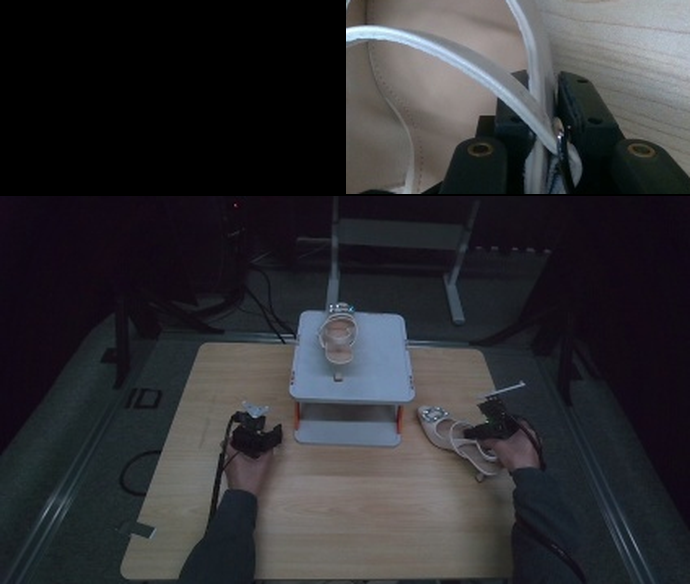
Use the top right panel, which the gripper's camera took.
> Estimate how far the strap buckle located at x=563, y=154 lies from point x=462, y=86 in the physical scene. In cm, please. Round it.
approximately 7 cm
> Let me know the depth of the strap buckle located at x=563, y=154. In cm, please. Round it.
approximately 8 cm
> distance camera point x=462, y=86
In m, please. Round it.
approximately 0.14 m
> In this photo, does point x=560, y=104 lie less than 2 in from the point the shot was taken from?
no
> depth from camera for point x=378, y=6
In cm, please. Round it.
approximately 15 cm
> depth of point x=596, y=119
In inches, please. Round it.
approximately 3 in
